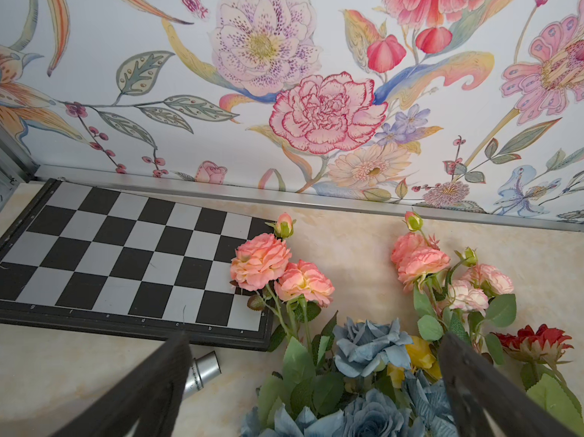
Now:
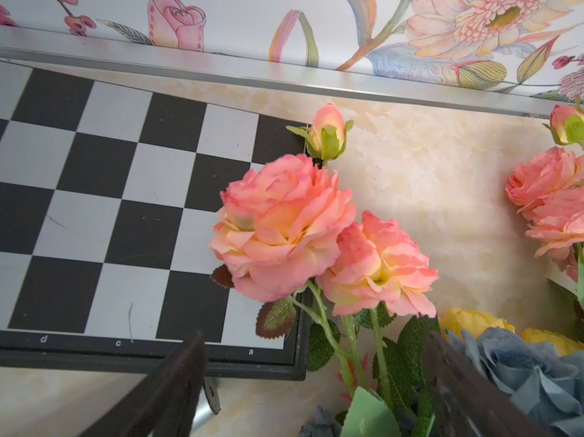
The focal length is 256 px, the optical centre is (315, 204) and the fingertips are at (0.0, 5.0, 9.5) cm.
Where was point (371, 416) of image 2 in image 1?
[298, 353]
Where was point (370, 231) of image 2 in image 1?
[300, 267]
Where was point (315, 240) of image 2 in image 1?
[272, 264]
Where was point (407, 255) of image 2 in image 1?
[314, 274]
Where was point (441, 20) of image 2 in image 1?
[344, 172]
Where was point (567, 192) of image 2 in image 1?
[408, 253]
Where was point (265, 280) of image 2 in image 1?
[252, 281]
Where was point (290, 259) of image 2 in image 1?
[262, 272]
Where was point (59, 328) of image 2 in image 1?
[150, 315]
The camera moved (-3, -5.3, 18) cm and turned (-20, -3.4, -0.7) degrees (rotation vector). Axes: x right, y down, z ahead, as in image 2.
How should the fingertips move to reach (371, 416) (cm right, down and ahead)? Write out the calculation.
Same point in image 1: (298, 353)
Lens distortion: small
Without the rotation = (298, 353) rotated by (20, 3.4, 0.7) degrees = (313, 250)
Parallax in y = 250 - 416 = -166 px
Pixels from centre = 250 - 204 = 46 px
Depth = (focal length * move down - pixels from centre * move ahead) / parallax = (256 * (-5.3) - 46 * 18) / (-166) = (-1356.8 - 828) / (-166) = -2184.8 / (-166) = 13.2 cm
Right of the camera: about 2.9 cm
Down from the camera: about 10.3 cm
From the fingertips = (right, down, depth) - fingertips = (2.9, 10.3, 13.2) - (0.0, 5.0, 9.5) = (2.9, 5.3, 3.7) cm
Between the fingers? no
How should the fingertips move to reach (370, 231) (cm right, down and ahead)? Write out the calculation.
Same point in image 1: (300, 267)
Lens distortion: small
Without the rotation = (300, 267) rotated by (20, 3.4, 0.7) degrees = (315, 176)
Parallax in x = 315 - 370 = -55 px
Pixels from centre = 315 - 315 = 0 px
Depth = (focal length * move right - pixels from centre * move ahead) / parallax = (256 * (-3) - 0 * 18) / (-55) = (-768 - 0) / (-55) = -768 / (-55) = 14.0 cm
Right of the camera = (x - centre x) * depth / focal length = (370 - 315) * 14.0 / 256 = 3.0 cm
Down from the camera = (y - centre y) * depth / focal length = (231 - 204) * 14.0 / 256 = 1.5 cm
From the fingertips = (right, down, depth) - fingertips = (3.0, 1.5, 14.0) - (0.0, 5.0, 9.5) = (3.0, -3.5, 4.5) cm
Between the fingers? no
